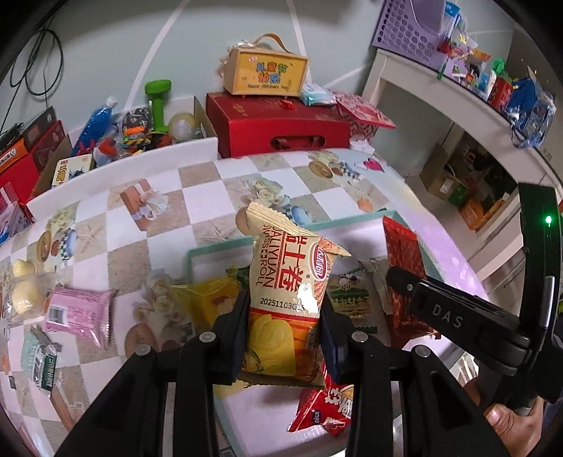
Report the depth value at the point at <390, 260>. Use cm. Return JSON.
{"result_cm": 18.2}
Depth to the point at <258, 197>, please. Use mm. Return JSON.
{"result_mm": 305}
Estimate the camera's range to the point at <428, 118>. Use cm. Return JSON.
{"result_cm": 97.0}
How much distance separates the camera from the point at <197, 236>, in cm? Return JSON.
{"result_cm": 25.1}
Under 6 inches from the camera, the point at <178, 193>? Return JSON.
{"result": false}
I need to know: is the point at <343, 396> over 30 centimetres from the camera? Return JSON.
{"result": false}
